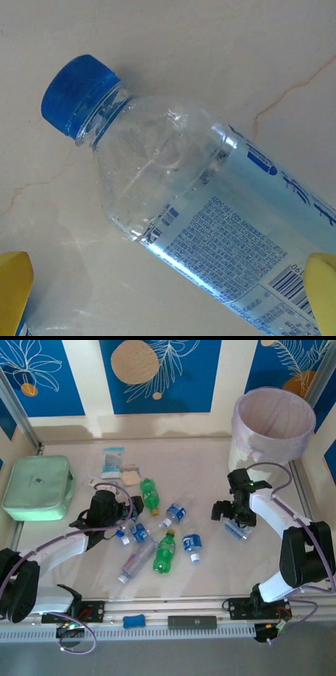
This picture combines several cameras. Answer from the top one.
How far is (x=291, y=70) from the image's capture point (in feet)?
0.407

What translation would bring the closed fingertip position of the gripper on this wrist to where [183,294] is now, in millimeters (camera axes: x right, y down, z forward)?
(9, 43, 71)

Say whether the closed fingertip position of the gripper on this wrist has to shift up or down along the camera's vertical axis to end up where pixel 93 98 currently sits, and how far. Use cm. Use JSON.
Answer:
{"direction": "up", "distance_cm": 6.1}

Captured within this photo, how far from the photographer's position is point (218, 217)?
0.328ft

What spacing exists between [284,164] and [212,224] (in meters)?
0.059

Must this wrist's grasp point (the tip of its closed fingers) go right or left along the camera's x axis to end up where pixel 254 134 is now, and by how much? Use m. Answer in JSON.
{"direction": "right", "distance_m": 0.042}

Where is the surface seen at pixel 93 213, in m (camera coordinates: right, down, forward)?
(-0.042, 0.026, 0.156)

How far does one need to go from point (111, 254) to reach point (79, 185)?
46mm

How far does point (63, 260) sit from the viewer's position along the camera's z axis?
16.7 centimetres

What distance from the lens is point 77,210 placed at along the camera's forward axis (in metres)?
0.156

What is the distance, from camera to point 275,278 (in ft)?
0.339

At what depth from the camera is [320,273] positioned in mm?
85

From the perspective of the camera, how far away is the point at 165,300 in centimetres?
16.8

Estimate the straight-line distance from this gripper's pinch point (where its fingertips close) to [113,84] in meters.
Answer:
0.072

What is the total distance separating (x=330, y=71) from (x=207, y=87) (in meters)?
0.055

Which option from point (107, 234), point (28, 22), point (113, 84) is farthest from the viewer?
point (107, 234)

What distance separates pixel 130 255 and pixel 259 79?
0.385 ft

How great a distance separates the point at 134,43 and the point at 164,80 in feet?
0.072

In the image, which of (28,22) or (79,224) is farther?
(79,224)

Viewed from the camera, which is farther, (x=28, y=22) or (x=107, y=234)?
(x=107, y=234)

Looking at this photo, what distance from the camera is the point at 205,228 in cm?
10.2

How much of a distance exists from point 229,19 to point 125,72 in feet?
0.173

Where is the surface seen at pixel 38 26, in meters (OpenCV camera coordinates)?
(-0.062, -0.068, 0.130)

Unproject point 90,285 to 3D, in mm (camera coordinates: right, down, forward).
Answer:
(-48, 73, 171)

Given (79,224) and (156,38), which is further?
(79,224)

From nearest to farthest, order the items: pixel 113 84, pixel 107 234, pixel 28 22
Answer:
1. pixel 113 84
2. pixel 28 22
3. pixel 107 234

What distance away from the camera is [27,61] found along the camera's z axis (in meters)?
0.135
